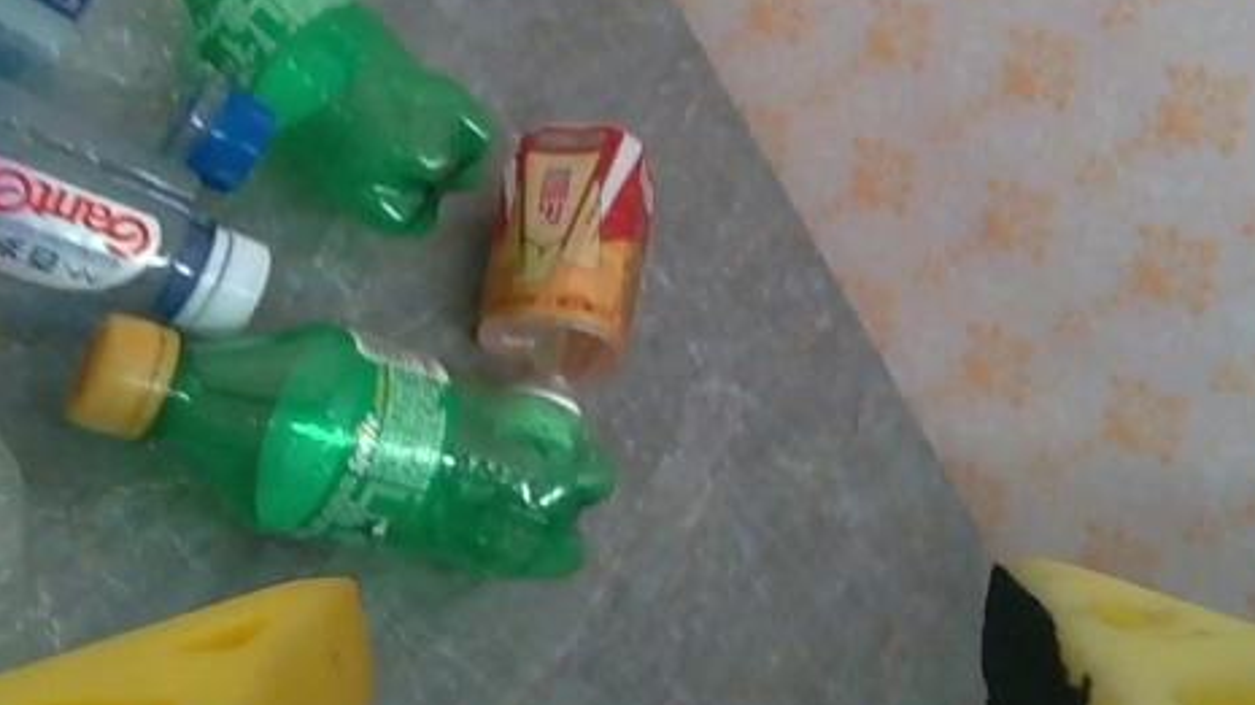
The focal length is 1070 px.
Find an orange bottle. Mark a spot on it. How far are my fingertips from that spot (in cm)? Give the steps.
Where the fingertips would meet: pixel (685, 620), depth ≈ 9.4 cm
Orange bottle: pixel (570, 247), depth ≈ 40.3 cm
Forward = object depth - fingertip depth = 40.3 - 9.4 = 30.9 cm
Right of the fingertips ≈ -4.0 cm
Down from the fingertips ≈ -2.7 cm
Total distance = sqrt(forward^2 + right^2 + down^2) = sqrt(30.9^2 + (-4.0)^2 + (-2.7)^2) = 31.3 cm
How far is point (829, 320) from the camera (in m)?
0.628
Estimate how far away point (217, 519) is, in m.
0.309
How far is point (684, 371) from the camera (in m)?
0.504
